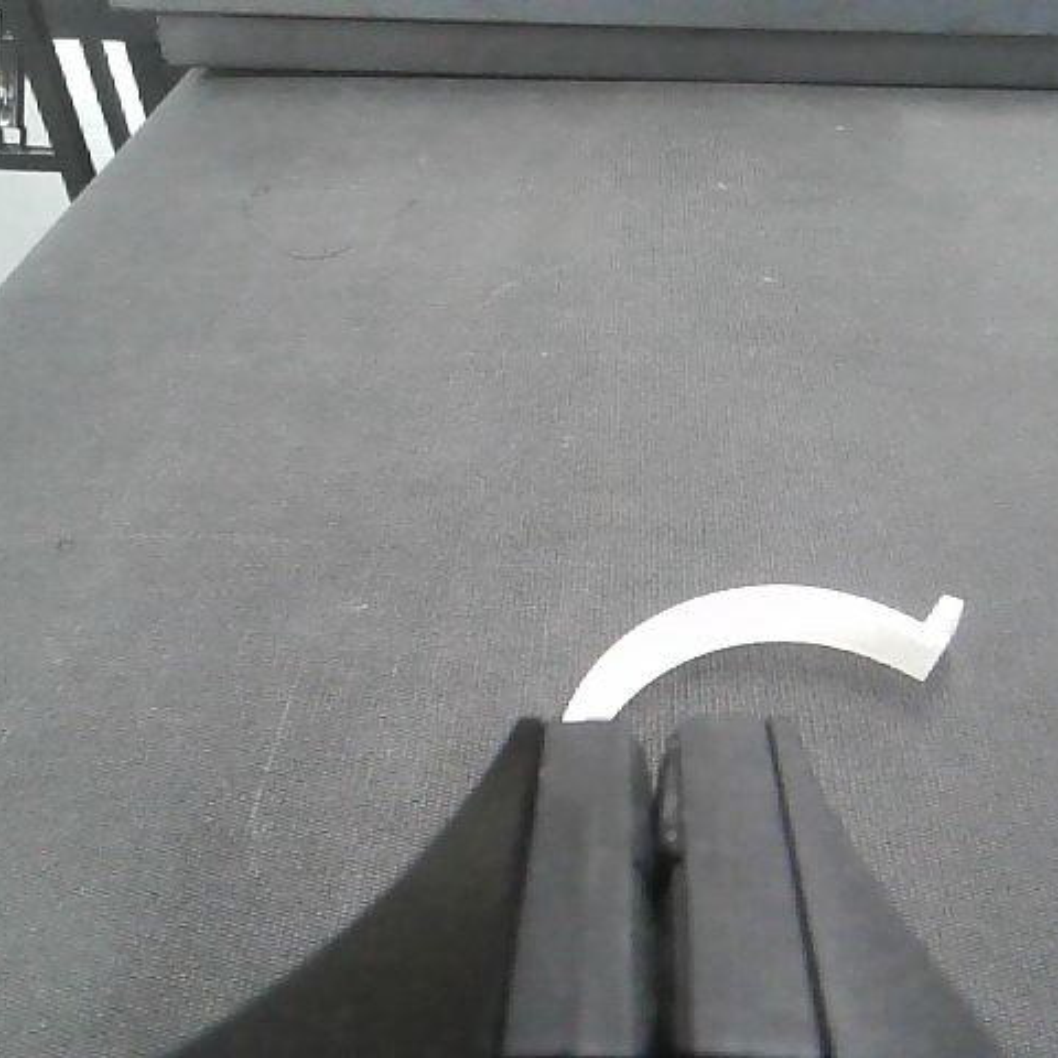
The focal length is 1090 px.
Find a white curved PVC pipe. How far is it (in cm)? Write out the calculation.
Location: (699, 627)
Edge pixels: (596, 663), (959, 617)
Span in pixels = sqrt((959 - 596)^2 + (663 - 617)^2) = 366 px
True span: about 13.0 cm
Depth = focal length * true span / span in pixels = 1090 * 13.0 / 366 = 38.7 cm
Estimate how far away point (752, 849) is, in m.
0.085
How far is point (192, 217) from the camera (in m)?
0.670
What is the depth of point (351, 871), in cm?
33.8
